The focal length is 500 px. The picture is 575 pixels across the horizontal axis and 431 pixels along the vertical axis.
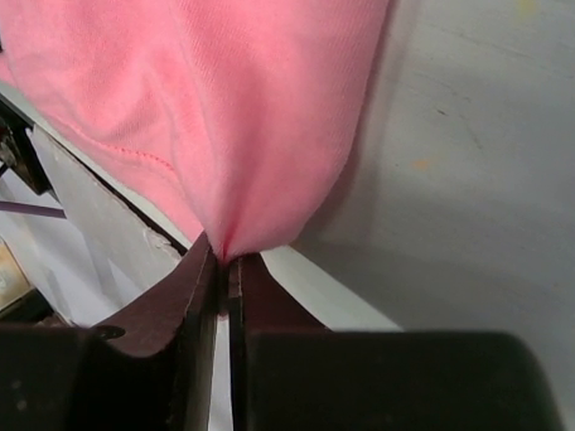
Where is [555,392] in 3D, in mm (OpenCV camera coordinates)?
(56, 37, 110)

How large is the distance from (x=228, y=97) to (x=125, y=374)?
0.238 feet

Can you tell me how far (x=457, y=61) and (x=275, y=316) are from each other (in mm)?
53

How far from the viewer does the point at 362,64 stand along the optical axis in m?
0.089

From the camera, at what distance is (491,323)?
11.1cm

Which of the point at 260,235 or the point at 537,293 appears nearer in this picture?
the point at 537,293

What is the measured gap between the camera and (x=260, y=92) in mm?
102

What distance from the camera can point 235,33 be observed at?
9.7 centimetres

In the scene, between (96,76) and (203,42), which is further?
(96,76)

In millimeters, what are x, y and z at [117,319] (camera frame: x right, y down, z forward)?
(-29, 18, 84)

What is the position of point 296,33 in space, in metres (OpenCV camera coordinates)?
(0.002, -0.033, 0.089)

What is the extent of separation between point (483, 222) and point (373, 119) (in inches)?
1.14

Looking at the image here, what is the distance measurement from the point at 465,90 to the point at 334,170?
0.034 m

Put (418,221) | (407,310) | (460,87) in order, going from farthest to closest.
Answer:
(407,310) → (418,221) → (460,87)

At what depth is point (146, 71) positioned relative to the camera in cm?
12.6

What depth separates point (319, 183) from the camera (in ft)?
0.365

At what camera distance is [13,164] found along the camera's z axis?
0.360 meters

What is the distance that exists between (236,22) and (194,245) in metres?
0.061

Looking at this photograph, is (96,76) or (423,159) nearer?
(423,159)

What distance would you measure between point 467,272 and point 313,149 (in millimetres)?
42

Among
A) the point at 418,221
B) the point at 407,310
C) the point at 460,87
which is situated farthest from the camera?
the point at 407,310

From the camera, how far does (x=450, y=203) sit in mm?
100

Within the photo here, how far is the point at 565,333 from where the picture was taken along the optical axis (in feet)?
0.325
